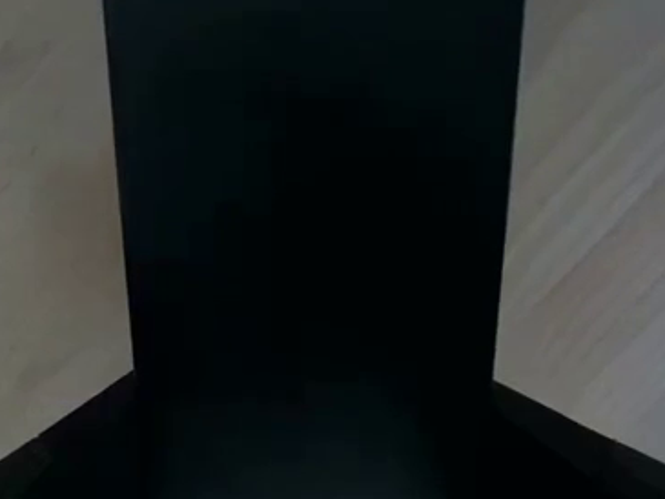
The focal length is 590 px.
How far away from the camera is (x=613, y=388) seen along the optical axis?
15.8cm

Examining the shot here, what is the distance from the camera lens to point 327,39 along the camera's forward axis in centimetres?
6.6

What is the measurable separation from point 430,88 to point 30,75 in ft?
0.292

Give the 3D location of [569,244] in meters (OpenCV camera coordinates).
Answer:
(0.054, -0.001, 0.147)

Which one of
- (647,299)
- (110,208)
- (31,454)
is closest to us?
(31,454)

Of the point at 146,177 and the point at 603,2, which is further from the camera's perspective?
the point at 603,2

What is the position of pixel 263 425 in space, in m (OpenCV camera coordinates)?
(-0.009, 0.023, 0.075)

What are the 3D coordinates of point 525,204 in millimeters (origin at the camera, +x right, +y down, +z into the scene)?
(43, -10, 143)

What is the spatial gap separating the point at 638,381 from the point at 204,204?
13.4 centimetres

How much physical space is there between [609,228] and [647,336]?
0.100 feet

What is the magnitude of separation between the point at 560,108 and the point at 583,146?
0.035ft

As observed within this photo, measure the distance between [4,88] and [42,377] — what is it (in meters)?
0.066

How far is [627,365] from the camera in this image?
0.516 feet

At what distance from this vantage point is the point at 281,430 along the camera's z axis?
7.5 cm

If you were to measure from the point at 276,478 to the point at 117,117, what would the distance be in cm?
4.9

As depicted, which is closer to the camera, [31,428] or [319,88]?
[319,88]

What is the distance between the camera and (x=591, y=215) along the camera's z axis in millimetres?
146

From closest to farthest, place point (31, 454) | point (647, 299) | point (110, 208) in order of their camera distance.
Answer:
point (31, 454), point (110, 208), point (647, 299)

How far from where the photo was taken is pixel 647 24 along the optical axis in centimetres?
13.8

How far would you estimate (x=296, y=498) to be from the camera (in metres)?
0.078

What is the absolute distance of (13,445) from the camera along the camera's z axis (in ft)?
0.438

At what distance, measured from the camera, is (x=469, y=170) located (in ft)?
0.236

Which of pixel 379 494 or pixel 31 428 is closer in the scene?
pixel 379 494
